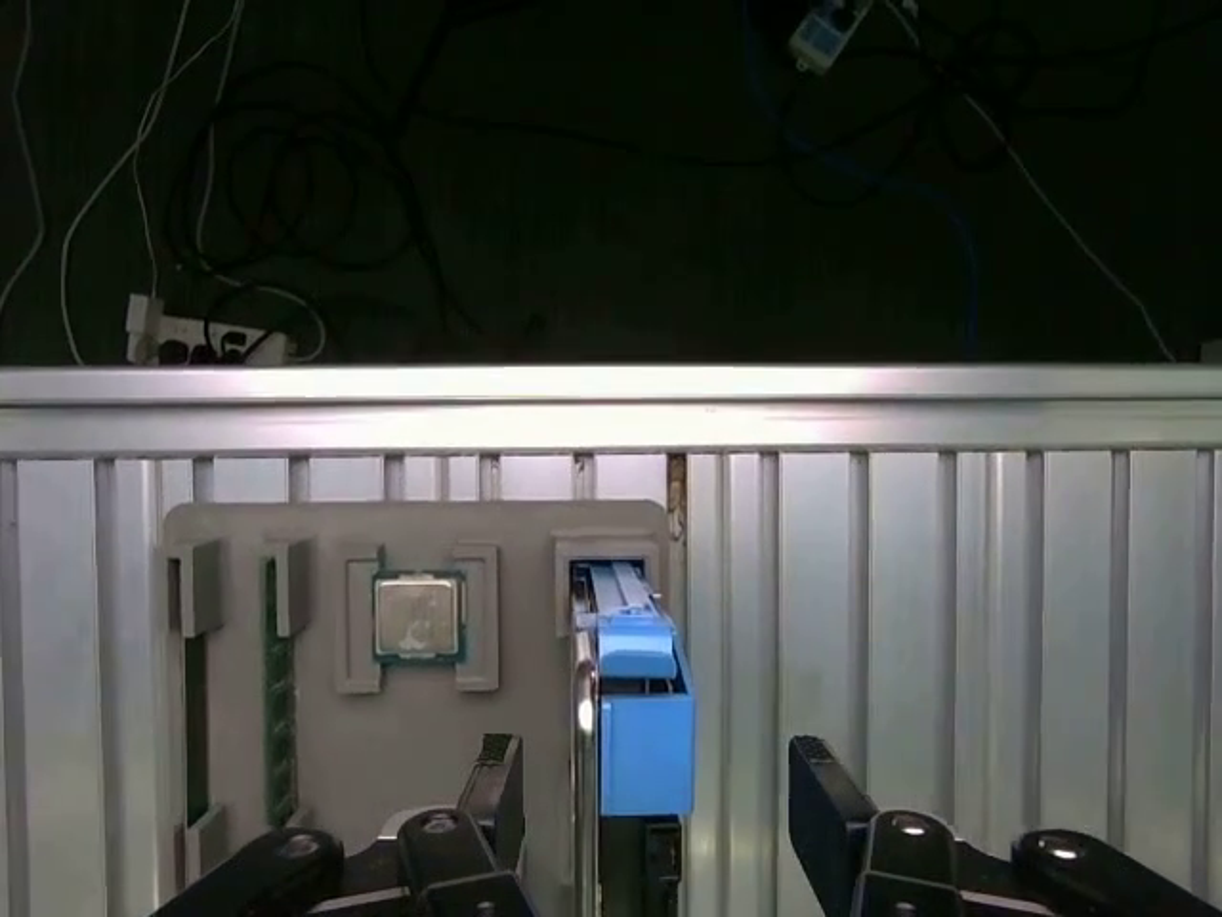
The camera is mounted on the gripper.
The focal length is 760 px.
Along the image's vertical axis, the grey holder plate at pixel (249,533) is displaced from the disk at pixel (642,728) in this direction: up.
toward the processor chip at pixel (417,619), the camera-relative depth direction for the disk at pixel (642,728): farther
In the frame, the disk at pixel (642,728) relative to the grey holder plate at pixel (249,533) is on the right.
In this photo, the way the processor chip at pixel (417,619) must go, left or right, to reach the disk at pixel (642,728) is right.
